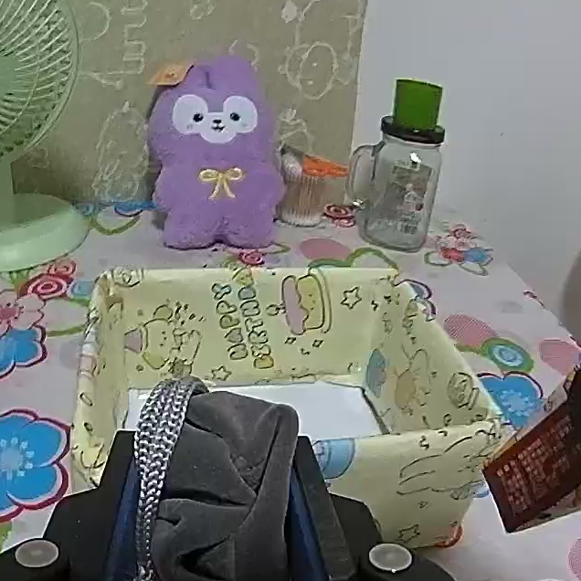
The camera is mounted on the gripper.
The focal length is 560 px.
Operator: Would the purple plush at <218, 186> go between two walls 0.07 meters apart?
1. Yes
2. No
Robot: 2
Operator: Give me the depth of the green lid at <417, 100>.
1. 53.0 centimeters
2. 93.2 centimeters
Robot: 1
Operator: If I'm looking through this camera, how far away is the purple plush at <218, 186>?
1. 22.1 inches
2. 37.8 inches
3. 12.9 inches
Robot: 1
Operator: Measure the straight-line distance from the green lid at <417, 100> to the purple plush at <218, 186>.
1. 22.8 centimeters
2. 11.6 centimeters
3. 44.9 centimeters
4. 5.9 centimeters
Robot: 1
